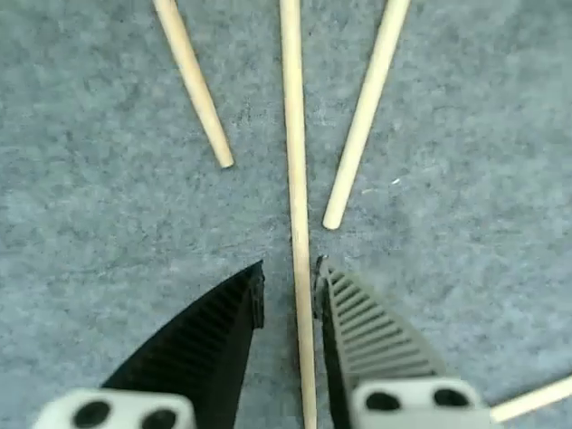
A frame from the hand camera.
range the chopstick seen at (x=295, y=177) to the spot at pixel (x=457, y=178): 51 millimetres
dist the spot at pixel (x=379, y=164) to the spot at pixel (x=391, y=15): 42 millimetres
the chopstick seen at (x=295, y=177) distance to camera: 127 millimetres
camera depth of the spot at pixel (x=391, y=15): 110 millimetres
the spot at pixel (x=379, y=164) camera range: 128 millimetres
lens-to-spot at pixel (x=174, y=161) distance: 128 millimetres
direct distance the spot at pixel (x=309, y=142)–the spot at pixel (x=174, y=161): 43 millimetres
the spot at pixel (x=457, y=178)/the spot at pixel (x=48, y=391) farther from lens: the spot at pixel (x=48, y=391)
